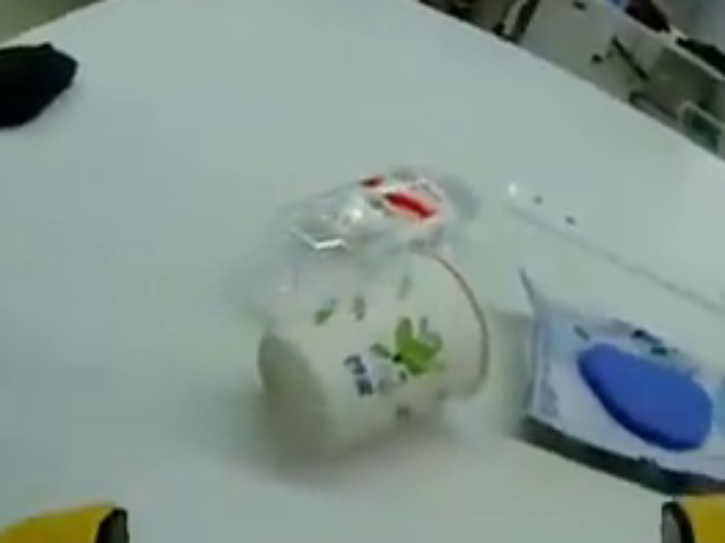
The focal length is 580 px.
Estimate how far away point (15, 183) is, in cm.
28.6
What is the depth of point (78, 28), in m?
0.455
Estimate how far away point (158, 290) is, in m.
0.274
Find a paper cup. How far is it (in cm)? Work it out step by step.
Location: (384, 348)
Edges: (346, 292), (404, 420)
Span in the image = sqrt((404 - 346)**2 + (420 - 292)**2) = 141 px
Real span ~ 5.7 cm
Depth = focal length * real span / span in the image = 580 * 5.7 / 141 = 23.4 cm
